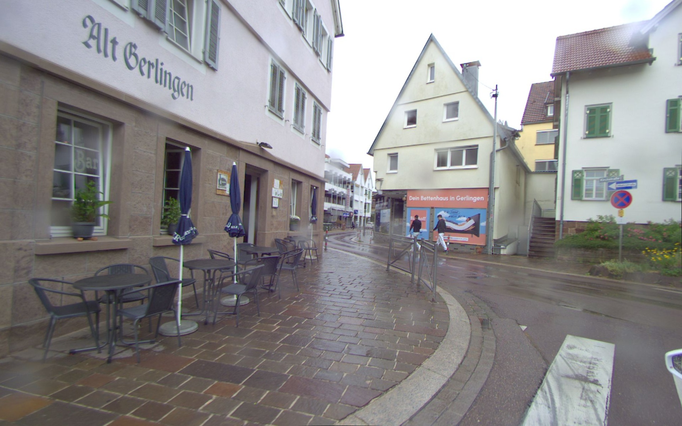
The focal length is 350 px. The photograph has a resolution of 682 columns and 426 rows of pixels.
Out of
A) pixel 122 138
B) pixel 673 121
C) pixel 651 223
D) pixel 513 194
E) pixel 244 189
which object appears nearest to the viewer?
pixel 122 138

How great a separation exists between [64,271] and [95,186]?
1154 mm

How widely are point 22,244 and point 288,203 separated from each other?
7385 mm

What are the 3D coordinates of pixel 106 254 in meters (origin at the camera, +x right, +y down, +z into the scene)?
(-3.01, 0.48, 4.44)

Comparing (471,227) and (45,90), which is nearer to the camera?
(45,90)

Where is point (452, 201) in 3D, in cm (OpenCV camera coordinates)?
(589, -75, 1895)

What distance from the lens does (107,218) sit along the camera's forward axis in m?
4.62

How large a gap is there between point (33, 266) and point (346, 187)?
7382 centimetres

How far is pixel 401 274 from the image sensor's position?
8.96 m

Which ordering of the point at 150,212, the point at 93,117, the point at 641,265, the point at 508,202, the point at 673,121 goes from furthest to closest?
the point at 508,202 > the point at 673,121 > the point at 641,265 > the point at 150,212 > the point at 93,117

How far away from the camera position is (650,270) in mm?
10055

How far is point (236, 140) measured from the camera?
7295 millimetres

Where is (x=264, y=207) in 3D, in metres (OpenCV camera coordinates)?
(-1.95, -0.20, 8.65)

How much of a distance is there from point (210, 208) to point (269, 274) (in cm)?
177

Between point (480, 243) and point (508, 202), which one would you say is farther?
point (508, 202)

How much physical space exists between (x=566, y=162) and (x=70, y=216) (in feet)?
59.1

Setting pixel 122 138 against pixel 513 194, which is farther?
pixel 513 194

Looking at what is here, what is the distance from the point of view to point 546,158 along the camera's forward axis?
32.2m

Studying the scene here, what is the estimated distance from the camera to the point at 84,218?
14.1 feet

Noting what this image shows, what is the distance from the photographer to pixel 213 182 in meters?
6.52

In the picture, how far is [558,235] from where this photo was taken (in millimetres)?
16008

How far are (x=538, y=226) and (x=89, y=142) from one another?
17929mm

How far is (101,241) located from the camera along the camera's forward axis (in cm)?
453
